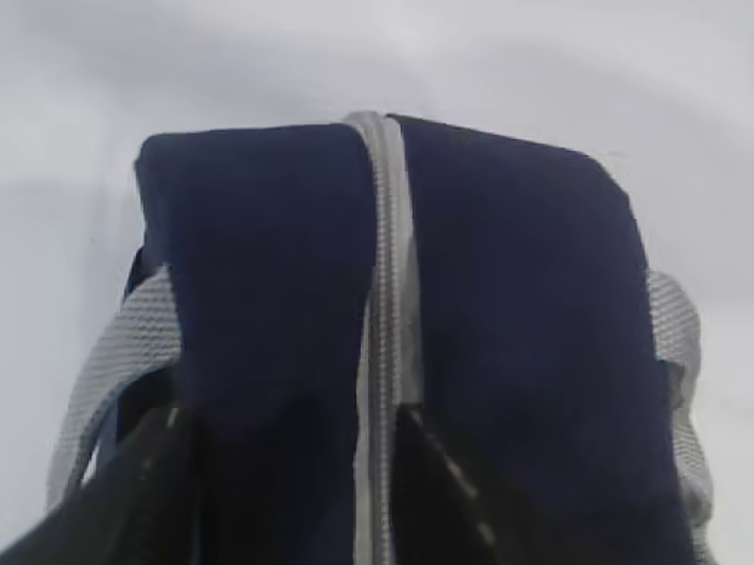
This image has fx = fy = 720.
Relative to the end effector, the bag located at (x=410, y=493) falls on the right.
